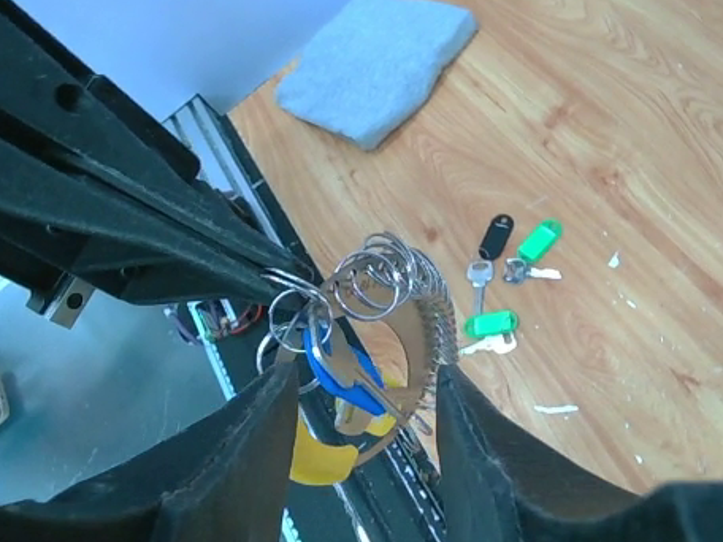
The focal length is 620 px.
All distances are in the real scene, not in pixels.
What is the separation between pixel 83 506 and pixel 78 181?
0.124 meters

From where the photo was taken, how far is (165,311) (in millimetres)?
714

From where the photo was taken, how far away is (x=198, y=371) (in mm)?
657

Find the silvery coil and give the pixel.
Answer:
[428,319]

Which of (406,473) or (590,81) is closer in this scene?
(406,473)

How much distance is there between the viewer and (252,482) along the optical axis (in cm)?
10.1

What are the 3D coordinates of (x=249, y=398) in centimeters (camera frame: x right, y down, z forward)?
(-2.1, 2.4, 11.7)

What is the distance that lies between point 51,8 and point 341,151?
1.165 feet

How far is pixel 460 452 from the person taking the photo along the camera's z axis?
98mm

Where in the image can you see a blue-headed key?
[341, 374]

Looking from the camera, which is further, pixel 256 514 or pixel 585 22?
pixel 585 22

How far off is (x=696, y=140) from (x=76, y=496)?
0.583 m

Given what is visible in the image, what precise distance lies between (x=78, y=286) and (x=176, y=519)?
0.173 metres

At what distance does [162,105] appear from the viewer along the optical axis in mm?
853

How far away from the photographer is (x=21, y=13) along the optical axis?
19.2 cm

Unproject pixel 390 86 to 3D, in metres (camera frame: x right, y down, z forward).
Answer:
(0.033, -0.200, 0.678)

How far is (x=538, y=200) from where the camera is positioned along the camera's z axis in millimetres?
573

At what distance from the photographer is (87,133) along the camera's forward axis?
0.172 m

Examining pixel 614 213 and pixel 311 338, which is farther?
pixel 614 213
